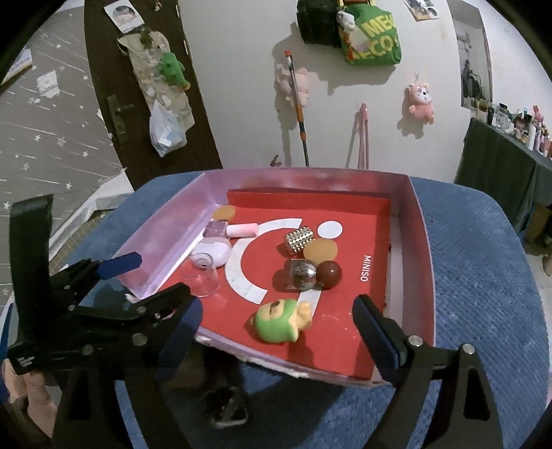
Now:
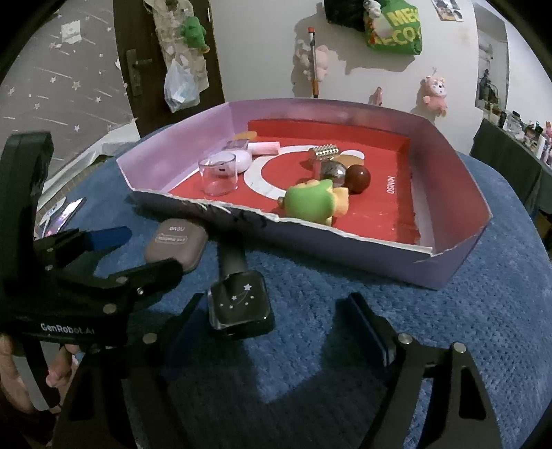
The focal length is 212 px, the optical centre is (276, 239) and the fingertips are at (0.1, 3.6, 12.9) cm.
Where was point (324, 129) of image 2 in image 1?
[302, 197]
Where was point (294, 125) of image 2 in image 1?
[271, 195]
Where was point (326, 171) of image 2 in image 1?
[297, 272]
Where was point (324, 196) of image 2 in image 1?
[286, 329]
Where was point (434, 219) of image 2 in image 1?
[406, 301]
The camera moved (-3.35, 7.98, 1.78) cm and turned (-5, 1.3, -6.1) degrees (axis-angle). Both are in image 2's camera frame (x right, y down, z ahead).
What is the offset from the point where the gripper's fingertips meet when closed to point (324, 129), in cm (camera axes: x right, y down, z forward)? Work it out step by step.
Same point in image 1: (302, 197)
Lens distortion: too large to triangulate
Depth ≈ 27.1 cm
Right of the camera ≈ 7.0 cm
Down from the camera ≈ -16.0 cm
From the fingertips = (right, down, depth) - fingertips = (7.0, -16.0, 27.1) - (0.1, 3.6, 12.9) = (6.9, -19.6, 14.2) cm
If I closed now, would that point be between the fingertips? no
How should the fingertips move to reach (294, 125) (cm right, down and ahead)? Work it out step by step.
Same point in image 1: (271, 195)
Lens distortion: too large to triangulate
Depth ≈ 28.5 cm
Right of the camera ≈ 2.7 cm
Down from the camera ≈ -17.2 cm
From the fingertips = (right, down, depth) - fingertips = (2.7, -17.2, 28.5) - (0.1, 3.6, 12.9) = (2.6, -20.8, 15.6) cm
If I closed now, would that point be between the fingertips? no
